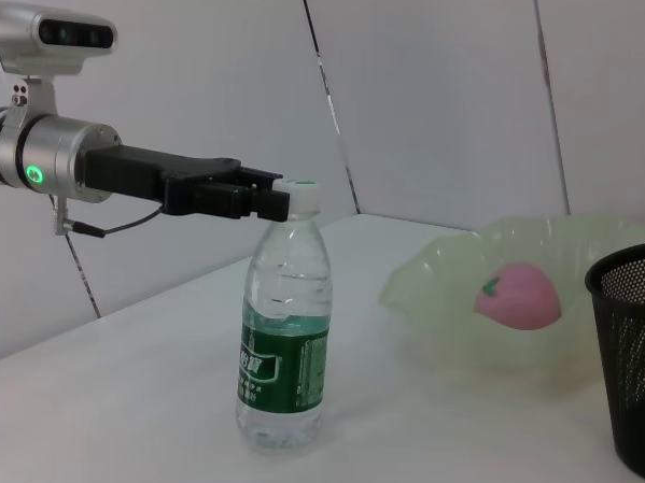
In the real scene, the surface at (x=543, y=240) and the surface at (x=348, y=14) are separated by 16.2 inches, point to point.
The z-distance from the camera to the surface at (x=554, y=457) is 14.7 inches.
The z-distance from the camera to the surface at (x=348, y=14) is 32.8 inches.
